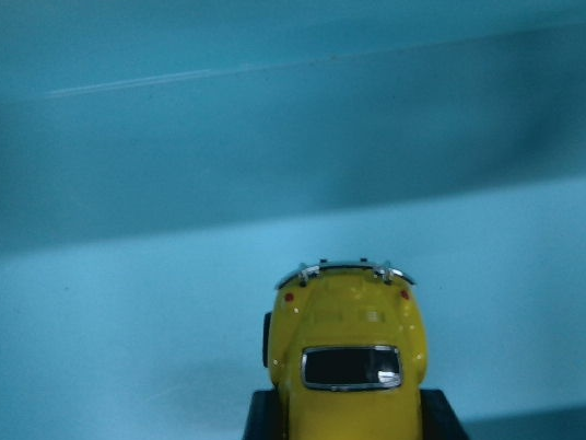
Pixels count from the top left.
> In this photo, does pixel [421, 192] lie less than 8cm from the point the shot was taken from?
No
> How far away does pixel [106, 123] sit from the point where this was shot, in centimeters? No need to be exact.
About 21cm
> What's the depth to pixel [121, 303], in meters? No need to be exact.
About 0.21m
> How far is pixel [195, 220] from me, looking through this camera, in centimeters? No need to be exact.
About 21cm
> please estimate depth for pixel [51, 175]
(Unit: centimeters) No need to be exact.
About 21cm
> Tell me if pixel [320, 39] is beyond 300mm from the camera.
No
